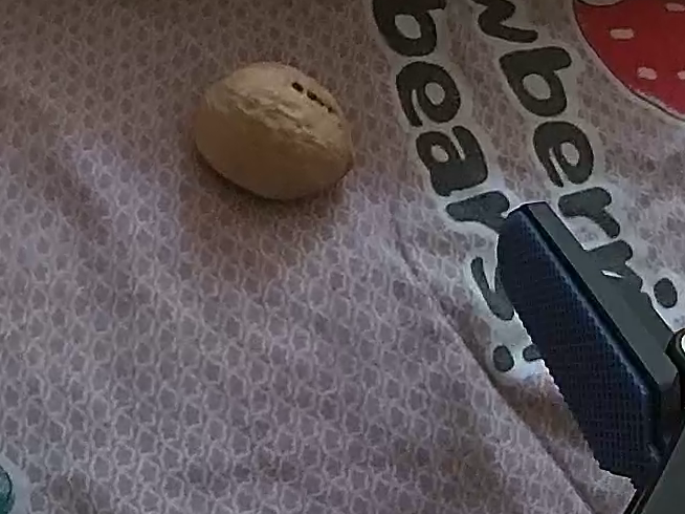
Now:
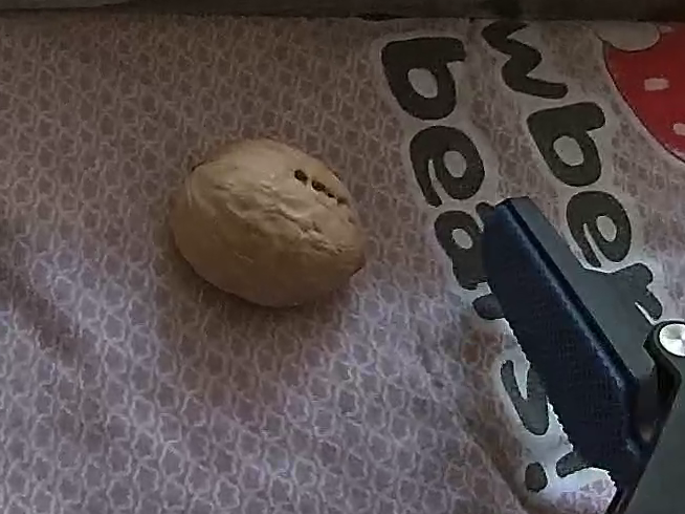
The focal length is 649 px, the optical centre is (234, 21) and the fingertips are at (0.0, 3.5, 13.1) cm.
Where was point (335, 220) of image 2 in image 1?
[325, 122]
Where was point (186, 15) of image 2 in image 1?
out of view
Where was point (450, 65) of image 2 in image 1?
[432, 12]
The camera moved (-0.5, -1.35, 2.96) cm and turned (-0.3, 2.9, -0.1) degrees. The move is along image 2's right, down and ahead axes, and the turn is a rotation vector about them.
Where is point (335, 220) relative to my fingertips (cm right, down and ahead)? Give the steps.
Match in image 1: (325, 122)
Lens distortion: small
With the camera's turn undone = (325, 122) rotated by (0.3, -2.9, 0.1) degrees = (291, 118)
Disparity in y = 118 - 220 = -102 px
Pixels from centre = 118 - 21 = 97 px
Depth = (focal length * move down - pixels from centre * move ahead) / disparity = (649 * (-1.35) - 97 * 2.96) / (-102) = (-876.15 - 287.12) / (-102) = -1163.27 / (-102) = 11.4 cm
Right of the camera = (x - centre x) * depth / focal length = (335 - 234) * 11.4 / 649 = 1.8 cm
Down from the camera = (y - centre y) * depth / focal length = (220 - 21) * 11.4 / 649 = 3.5 cm
From the fingertips = (right, down, depth) - fingertips = (1.8, 3.5, 11.4) - (0.0, 3.5, 13.1) = (1.8, 0.0, -1.7) cm
Is that point where the fingertips would close? yes
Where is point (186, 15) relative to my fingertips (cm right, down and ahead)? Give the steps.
Match in image 1: out of view, so can't triangulate
Depth by eye: about 14.6 cm
Right of the camera = (x - centre x) * depth / focal length = (186 - 234) * 14.6 / 649 = -1.1 cm
Down from the camera = (y - centre y) * depth / focal length = (15 - 21) * 14.6 / 649 = -0.1 cm
From the fingertips = (right, down, depth) - fingertips = (-1.1, -0.1, 14.6) - (0.0, 3.5, 13.1) = (-1.1, -3.6, 1.5) cm
Is that point where the fingertips would close? no
